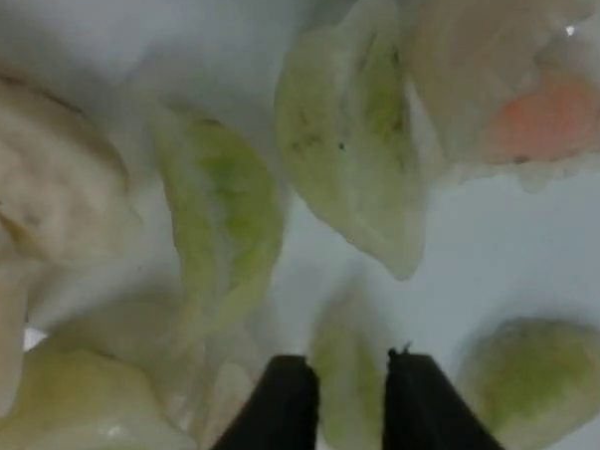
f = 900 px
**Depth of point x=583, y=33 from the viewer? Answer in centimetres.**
18.3 cm

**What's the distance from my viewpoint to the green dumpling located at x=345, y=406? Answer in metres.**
0.199 m

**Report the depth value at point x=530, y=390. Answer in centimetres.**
20.3 cm

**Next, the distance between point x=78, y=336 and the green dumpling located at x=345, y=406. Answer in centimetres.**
6.0 cm

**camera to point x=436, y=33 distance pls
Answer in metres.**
0.182 m

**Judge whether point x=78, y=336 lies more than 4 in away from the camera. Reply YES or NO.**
YES

